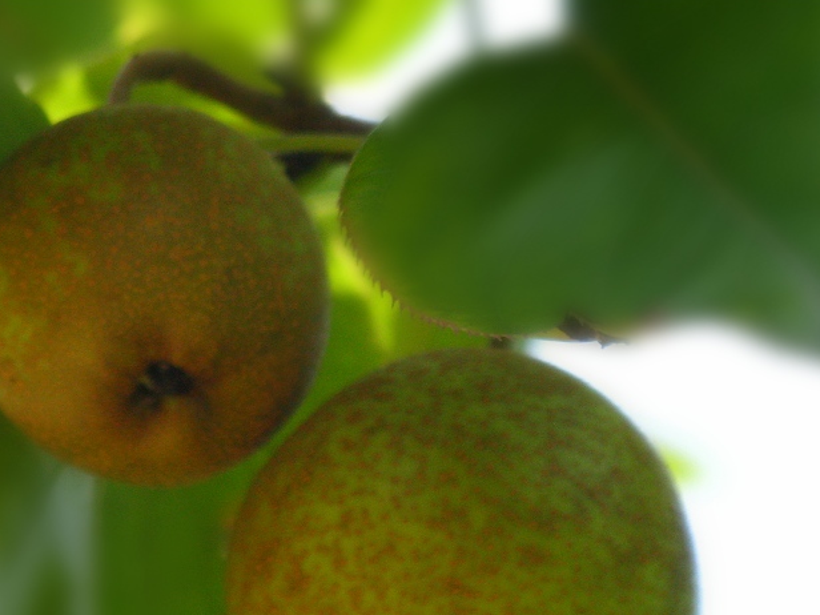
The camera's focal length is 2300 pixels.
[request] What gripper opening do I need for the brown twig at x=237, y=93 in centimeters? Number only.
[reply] 0.4
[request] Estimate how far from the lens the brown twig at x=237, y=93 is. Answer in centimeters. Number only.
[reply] 36.8
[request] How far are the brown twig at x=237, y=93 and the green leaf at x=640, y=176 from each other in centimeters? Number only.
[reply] 11.0
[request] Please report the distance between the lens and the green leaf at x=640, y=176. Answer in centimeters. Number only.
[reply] 27.5
